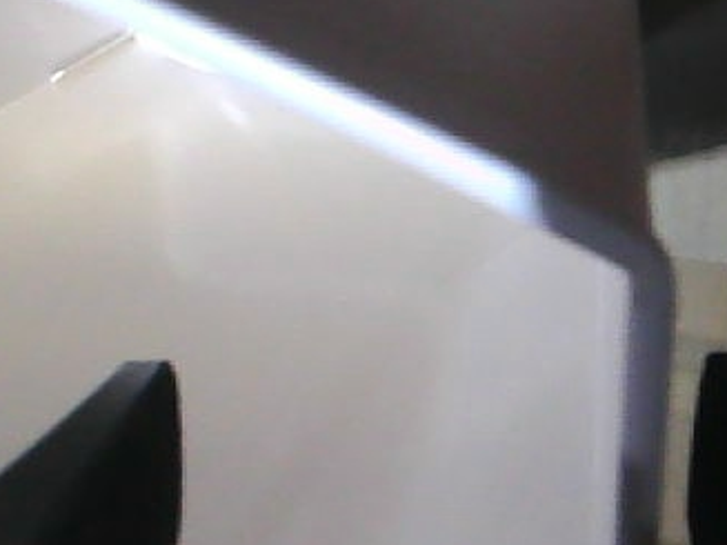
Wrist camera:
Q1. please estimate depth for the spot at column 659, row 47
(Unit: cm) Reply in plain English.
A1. That's 57.9 centimeters.

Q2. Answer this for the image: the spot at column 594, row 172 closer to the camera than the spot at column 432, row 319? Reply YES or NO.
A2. YES

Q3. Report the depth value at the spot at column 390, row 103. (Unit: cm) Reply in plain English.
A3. The depth is 10.3 centimeters.

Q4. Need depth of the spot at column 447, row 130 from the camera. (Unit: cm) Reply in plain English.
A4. The spot at column 447, row 130 sits about 10.2 centimeters away.

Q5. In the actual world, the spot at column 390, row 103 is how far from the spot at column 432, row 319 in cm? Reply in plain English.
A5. The distance is about 29.6 centimeters.

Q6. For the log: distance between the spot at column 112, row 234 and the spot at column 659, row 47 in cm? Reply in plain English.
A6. I get 30.6 centimeters.

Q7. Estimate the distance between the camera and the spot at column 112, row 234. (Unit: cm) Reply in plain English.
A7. Around 45.9 centimeters.

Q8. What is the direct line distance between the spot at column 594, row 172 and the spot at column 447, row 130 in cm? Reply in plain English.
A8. That's roughly 1.8 centimeters.

